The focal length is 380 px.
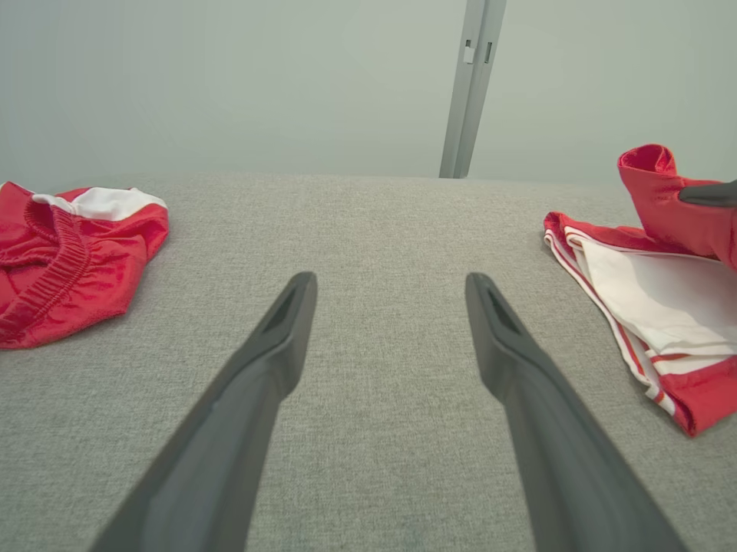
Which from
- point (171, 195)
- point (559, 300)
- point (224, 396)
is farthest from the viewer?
point (171, 195)

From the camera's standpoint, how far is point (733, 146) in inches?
30.90

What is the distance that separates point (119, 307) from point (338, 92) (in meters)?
0.580

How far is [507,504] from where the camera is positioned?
177 millimetres

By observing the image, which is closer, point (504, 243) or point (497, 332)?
point (497, 332)

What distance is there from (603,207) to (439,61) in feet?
1.359

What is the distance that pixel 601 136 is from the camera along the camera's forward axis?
0.765 metres

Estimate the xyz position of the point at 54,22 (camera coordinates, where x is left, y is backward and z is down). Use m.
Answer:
(0.513, -0.583, -0.414)

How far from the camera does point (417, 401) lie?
21.1cm

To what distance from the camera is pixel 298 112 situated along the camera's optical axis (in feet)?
2.286

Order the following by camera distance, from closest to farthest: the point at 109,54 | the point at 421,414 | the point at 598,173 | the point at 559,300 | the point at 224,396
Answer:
the point at 224,396
the point at 421,414
the point at 559,300
the point at 109,54
the point at 598,173

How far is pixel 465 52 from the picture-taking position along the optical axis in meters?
0.655

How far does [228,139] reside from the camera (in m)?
0.721

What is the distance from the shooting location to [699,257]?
0.263m

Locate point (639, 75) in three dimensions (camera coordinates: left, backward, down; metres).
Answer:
(-0.534, -0.693, -0.395)

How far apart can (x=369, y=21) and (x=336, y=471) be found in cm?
68.2

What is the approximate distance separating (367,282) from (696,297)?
0.233 metres

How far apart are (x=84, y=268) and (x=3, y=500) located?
0.430ft

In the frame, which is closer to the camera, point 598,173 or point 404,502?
point 404,502

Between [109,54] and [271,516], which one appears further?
[109,54]

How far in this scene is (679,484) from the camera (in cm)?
18.5

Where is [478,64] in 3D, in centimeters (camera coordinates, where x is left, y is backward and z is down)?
(-20.4, -67.2, -39.4)

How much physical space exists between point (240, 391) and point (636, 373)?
24.5 cm
